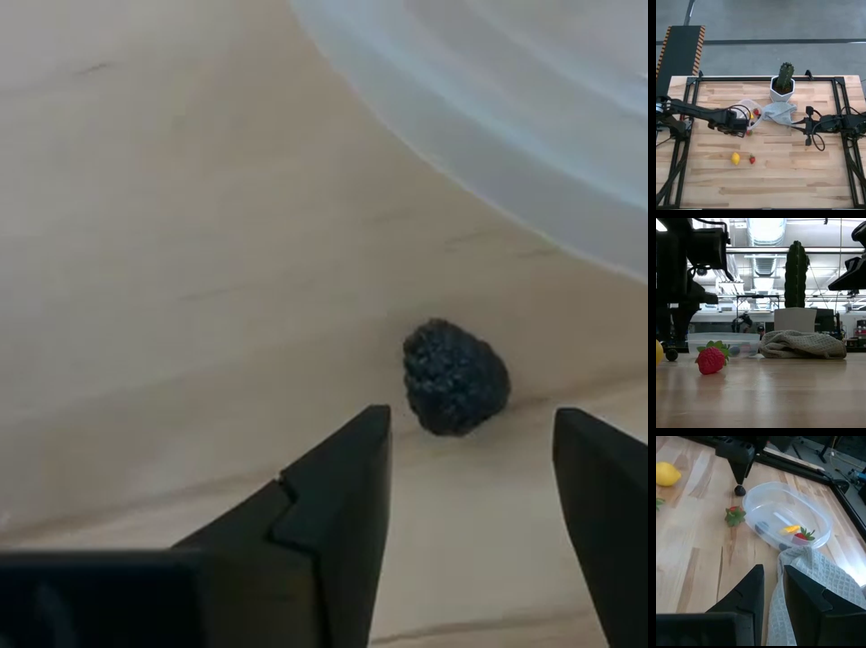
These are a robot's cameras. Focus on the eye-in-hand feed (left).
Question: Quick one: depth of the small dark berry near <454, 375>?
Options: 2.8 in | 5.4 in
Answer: 5.4 in

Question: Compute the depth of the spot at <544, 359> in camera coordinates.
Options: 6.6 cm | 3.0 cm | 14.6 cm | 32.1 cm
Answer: 14.6 cm

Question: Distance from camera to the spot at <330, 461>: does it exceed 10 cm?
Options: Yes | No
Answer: No

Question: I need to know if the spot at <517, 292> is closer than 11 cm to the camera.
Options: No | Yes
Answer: No

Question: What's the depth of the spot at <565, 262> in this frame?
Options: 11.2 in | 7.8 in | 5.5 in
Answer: 5.5 in

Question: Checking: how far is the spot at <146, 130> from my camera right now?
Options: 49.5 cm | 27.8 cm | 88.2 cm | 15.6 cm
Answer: 15.6 cm

